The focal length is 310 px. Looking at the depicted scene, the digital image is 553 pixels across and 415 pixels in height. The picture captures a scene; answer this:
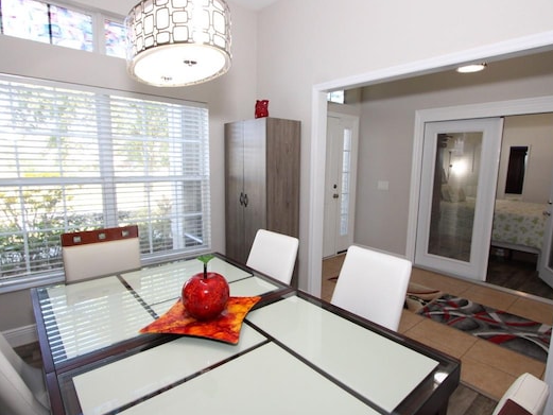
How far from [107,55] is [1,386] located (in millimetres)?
2644

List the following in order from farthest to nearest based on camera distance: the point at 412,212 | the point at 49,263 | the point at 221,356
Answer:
1. the point at 412,212
2. the point at 49,263
3. the point at 221,356

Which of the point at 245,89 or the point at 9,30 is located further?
the point at 245,89

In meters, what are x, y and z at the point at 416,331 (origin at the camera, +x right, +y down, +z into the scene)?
(1.24, 1.10, 2.69)

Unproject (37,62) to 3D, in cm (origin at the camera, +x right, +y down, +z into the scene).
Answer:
(-185, -113, 248)

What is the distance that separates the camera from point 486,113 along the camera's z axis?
11.2 ft

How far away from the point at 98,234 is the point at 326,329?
176 cm

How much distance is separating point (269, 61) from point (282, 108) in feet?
2.01

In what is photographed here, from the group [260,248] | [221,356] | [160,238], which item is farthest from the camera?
[160,238]

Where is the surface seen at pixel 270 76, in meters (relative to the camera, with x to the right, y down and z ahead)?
(-0.07, -1.47, 3.51)

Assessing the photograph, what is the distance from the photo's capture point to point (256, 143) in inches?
118

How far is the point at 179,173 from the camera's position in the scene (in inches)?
131

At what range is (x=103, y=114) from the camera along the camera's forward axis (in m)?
2.81

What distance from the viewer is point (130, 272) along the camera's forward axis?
6.68ft

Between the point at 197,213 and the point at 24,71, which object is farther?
the point at 197,213

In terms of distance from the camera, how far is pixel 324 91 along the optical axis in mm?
2946

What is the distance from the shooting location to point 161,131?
316 cm

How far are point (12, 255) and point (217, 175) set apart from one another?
6.19 feet

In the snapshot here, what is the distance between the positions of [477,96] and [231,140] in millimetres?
2863

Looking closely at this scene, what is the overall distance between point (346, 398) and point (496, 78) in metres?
3.85

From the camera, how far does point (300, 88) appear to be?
314 cm

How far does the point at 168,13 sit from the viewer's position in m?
1.15

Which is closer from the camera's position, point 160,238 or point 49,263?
point 49,263
